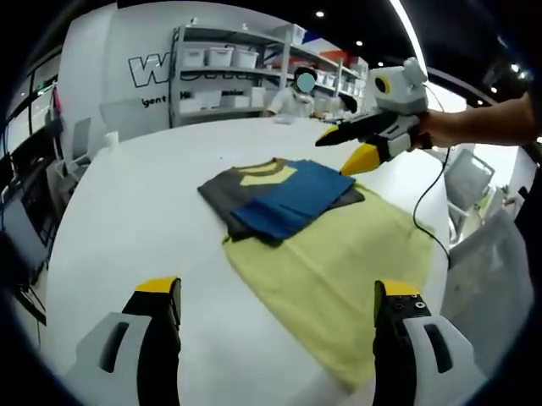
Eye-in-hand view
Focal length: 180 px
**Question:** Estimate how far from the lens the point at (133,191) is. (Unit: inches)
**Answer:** 12.0 inches.

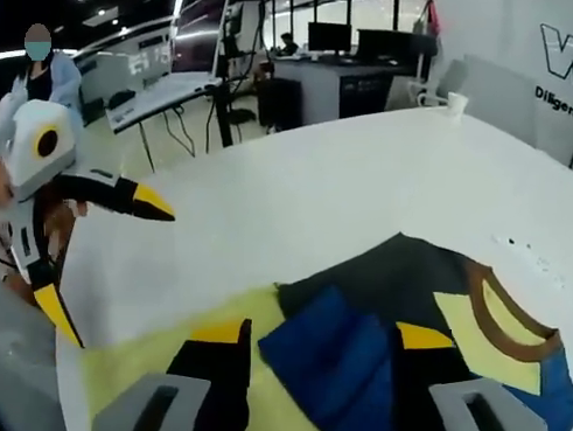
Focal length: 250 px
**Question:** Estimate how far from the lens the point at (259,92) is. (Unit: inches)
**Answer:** 101.3 inches.

